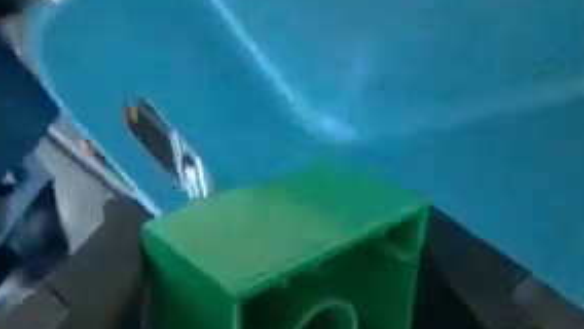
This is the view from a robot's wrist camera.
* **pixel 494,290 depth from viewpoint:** 0.08 metres.
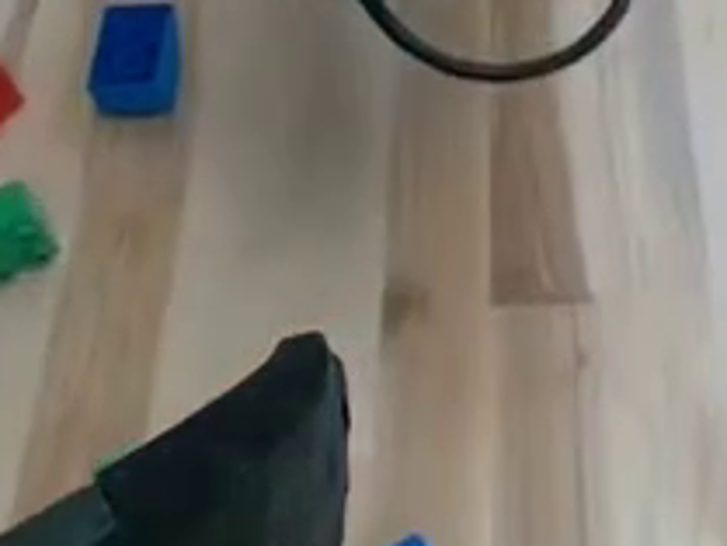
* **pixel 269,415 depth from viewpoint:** 0.09 metres.
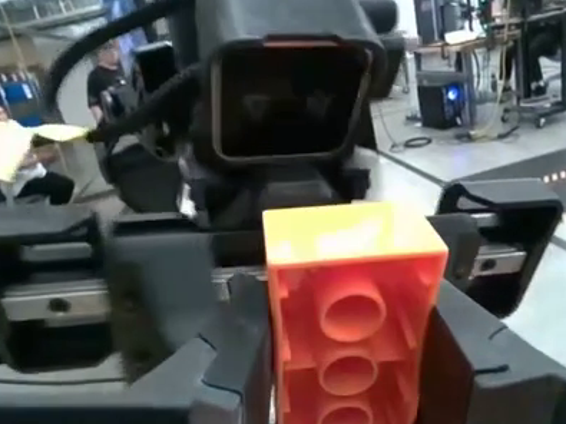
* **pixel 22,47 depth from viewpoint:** 4.85 metres.
